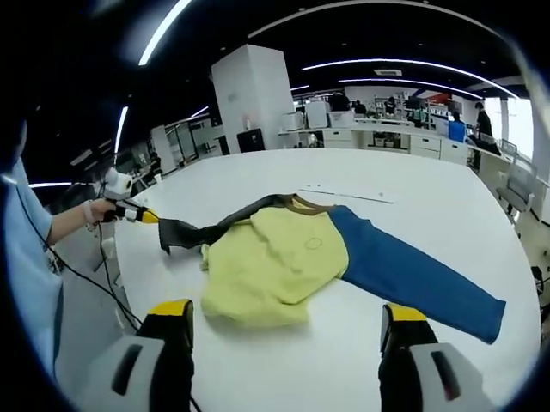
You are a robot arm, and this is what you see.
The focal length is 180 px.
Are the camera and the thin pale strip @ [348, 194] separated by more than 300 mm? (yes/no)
yes
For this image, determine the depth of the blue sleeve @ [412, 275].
226 mm
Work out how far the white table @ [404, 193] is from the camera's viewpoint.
444 mm
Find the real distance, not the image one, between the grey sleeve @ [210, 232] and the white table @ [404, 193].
537 mm
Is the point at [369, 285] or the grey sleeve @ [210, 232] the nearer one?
the point at [369, 285]
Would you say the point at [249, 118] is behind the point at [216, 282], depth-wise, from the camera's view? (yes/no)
yes
